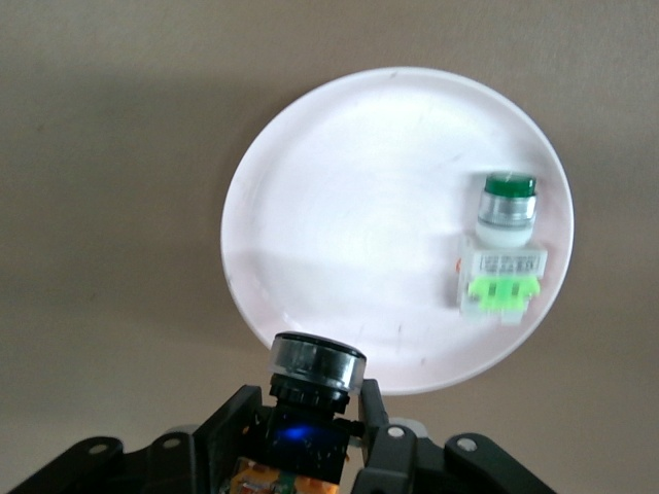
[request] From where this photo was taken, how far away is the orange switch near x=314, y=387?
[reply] It's roughly 14cm from the lens.
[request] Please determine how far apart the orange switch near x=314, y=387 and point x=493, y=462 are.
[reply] Roughly 6cm.
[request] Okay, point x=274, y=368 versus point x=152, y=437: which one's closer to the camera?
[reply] The closer one is point x=274, y=368.
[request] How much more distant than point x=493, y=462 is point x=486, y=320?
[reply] Point x=486, y=320 sits 14cm further back.
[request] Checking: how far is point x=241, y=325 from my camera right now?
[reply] 25cm.
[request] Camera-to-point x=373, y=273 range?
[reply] It's 23cm away.
